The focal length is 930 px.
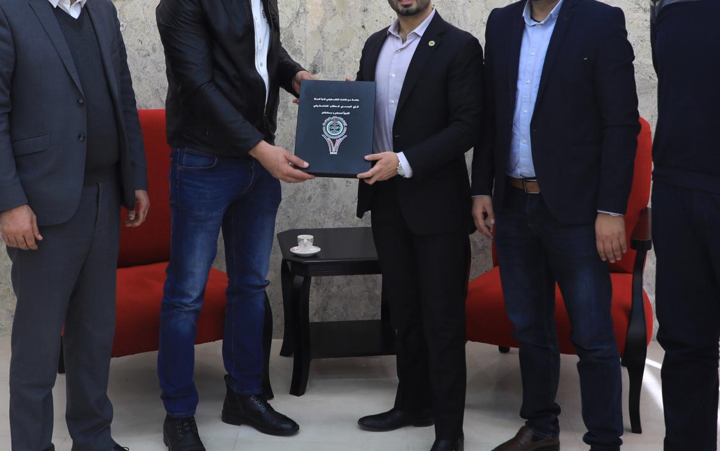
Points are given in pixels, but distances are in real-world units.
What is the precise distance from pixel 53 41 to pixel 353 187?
6.72 feet

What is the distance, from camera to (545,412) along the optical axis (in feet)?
11.0

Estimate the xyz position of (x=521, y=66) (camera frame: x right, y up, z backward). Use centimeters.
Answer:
(53, 53, -305)

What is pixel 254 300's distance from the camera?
360 cm

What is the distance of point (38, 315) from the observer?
2963mm

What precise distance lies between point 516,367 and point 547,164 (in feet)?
5.41

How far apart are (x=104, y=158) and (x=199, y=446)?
1.08 metres

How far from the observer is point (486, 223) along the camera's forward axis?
320cm

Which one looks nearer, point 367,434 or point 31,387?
point 31,387

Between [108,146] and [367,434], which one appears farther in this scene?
[367,434]

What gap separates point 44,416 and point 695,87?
7.36 feet

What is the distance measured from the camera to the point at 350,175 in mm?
3183

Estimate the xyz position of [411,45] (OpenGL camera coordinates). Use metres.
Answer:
(0.18, 0.62, -3.21)

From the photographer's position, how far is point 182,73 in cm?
323

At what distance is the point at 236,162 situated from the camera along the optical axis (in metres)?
3.36

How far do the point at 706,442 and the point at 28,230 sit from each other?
223cm

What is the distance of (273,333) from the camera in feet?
15.9

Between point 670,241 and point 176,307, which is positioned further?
point 176,307

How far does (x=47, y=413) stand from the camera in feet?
10.0

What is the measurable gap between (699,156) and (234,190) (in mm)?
1609

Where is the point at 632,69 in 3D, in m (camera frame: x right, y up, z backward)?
(0.86, 0.49, -2.90)
